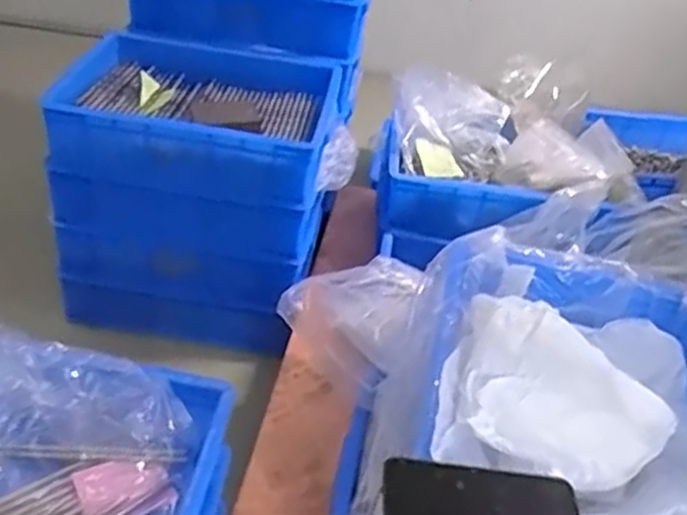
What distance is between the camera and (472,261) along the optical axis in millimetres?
857

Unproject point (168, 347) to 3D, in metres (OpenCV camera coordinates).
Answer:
(-0.302, 0.154, 1.284)

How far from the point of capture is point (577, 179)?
1144mm

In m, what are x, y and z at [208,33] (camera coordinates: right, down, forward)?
(-0.221, -0.367, 1.199)

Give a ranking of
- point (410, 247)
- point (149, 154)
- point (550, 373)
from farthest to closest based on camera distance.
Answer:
1. point (410, 247)
2. point (149, 154)
3. point (550, 373)

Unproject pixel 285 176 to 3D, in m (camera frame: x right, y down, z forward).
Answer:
(-0.083, -0.115, 1.056)

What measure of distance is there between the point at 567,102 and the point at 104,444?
967 mm

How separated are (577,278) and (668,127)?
3.257 feet

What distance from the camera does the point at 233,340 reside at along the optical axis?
4.055 ft

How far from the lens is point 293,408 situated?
1041mm

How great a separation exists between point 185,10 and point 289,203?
0.39 metres

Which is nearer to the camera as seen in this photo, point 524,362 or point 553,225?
point 524,362

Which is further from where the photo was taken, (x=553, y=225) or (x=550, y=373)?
(x=553, y=225)

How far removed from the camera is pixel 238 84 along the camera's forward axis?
3.956ft

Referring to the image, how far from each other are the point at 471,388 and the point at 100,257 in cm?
70.4

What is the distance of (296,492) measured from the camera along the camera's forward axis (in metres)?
0.94

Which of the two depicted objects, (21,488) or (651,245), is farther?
(651,245)

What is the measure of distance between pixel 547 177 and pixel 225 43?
567 millimetres

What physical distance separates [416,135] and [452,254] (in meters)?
0.42

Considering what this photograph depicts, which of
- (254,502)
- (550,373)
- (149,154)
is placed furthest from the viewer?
(149,154)

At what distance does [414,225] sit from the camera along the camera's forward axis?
1.23 metres

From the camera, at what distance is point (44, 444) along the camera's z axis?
0.74 meters

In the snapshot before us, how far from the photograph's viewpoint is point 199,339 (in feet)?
4.11
